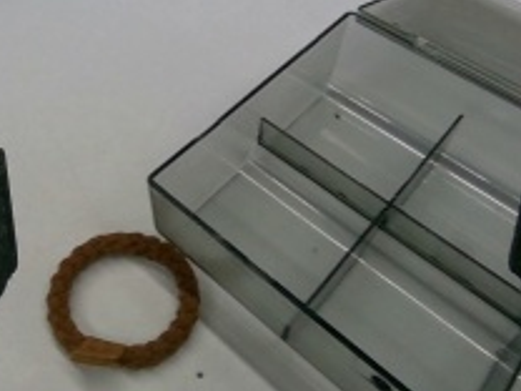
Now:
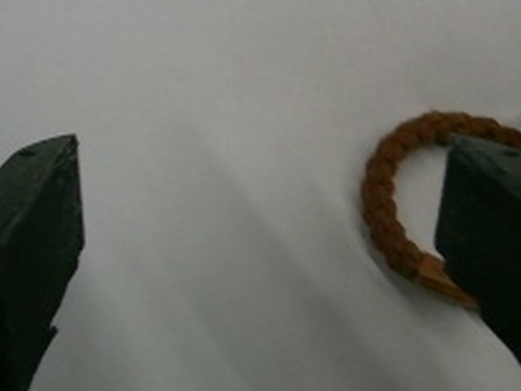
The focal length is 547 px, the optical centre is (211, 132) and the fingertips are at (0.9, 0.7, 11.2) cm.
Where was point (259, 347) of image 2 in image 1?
out of view
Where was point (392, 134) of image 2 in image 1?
[69, 256]
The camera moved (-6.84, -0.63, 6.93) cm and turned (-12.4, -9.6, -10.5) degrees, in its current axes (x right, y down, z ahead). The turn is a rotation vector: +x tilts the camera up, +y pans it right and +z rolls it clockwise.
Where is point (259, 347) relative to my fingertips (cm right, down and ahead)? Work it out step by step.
Same point in image 1: out of view, so can't triangulate
Depth ≈ 12.4 cm
Right of the camera = (x − centre x) × depth ÷ focal length = (259 − 211) × 12.4 ÷ 547 = 1.1 cm
Down from the camera = (y − centre y) × depth ÷ focal length = (347 − 132) × 12.4 ÷ 547 = 4.9 cm
Offset = (right, down, depth) − fingertips = (1.1, 4.9, 12.4) − (0.9, 0.7, 11.2) = (0.2, 4.2, 1.2) cm
Between the fingers? no
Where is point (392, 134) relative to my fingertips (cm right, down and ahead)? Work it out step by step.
Same point in image 1: (69, 256)
Lens distortion: small
Corrected for the turn = (69, 256) rotated by (12.4, 9.6, 10.5) degrees = (157, 116)
Shift in x = 157 − 392 = -235 px
Pixels from centre = 157 − 211 = -54 px
Depth = (focal length × move right − pixels from centre × move ahead) ÷ shift = (547 × (-6.84) − (-54) × 6.93) ÷ (-235) = (-3741.48 − (-374.22)) ÷ (-235) = -3367.26 ÷ (-235) = 14.3 cm
Right of the camera = (x − centre x) × depth ÷ focal length = (392 − 211) × 14.3 ÷ 547 = 4.7 cm
Down from the camera = (y − centre y) × depth ÷ focal length = (134 − 132) × 14.3 ÷ 547 = 0.1 cm
Offset = (right, down, depth) − fingertips = (4.7, 0.1, 14.3) − (0.9, 0.7, 11.2) = (3.8, -0.6, 3.1) cm
Between the fingers? no
